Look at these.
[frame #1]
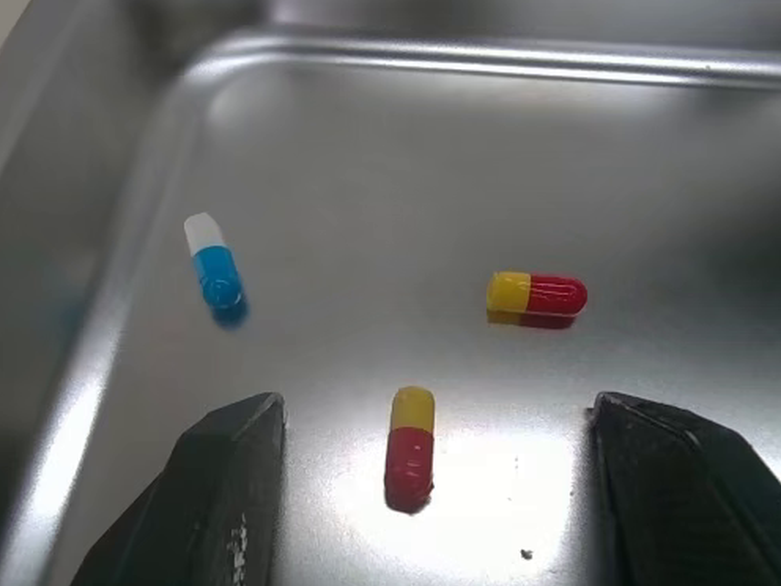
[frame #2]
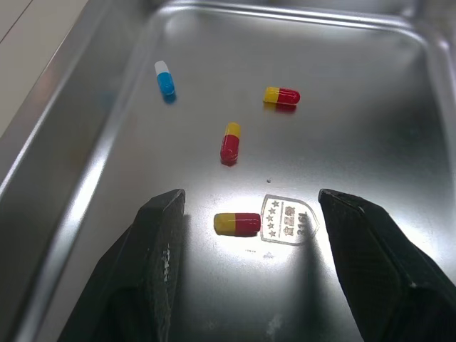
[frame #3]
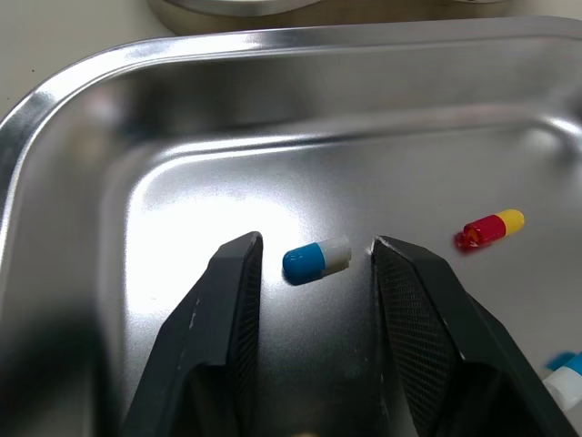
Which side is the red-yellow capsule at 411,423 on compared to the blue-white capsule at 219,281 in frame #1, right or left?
Right
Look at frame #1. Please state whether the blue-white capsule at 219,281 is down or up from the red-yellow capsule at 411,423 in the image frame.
Up
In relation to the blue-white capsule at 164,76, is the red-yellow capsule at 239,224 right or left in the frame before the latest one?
Right
